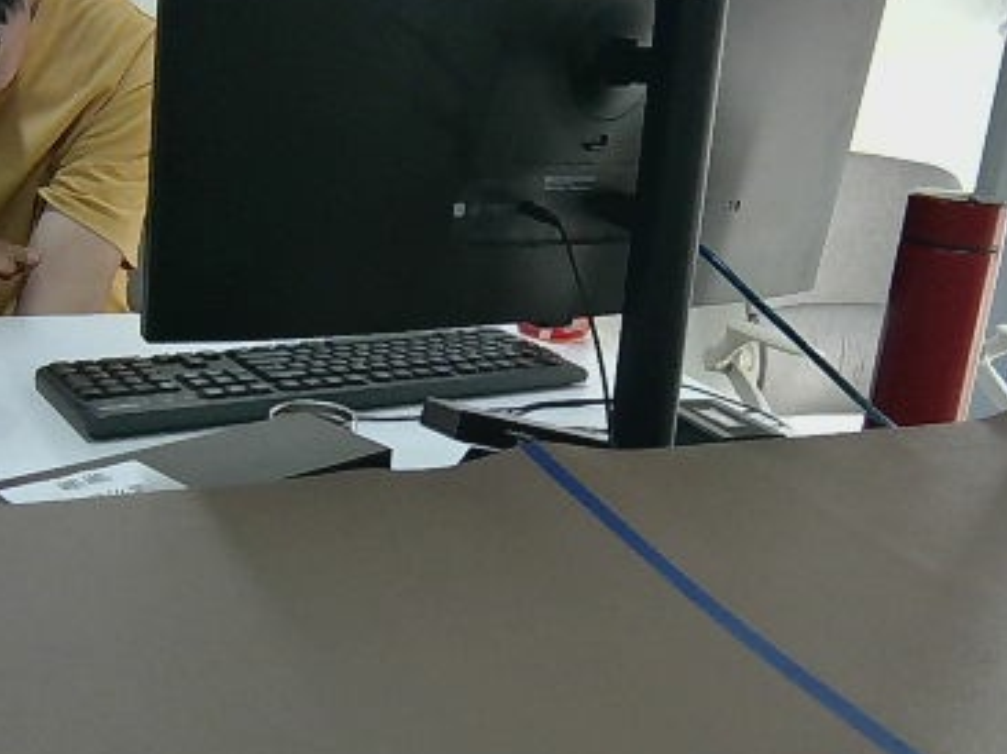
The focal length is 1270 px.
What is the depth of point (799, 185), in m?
0.868
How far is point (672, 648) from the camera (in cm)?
46.9
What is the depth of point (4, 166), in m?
1.258
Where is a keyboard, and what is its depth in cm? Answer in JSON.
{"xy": [221, 386], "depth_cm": 95.1}
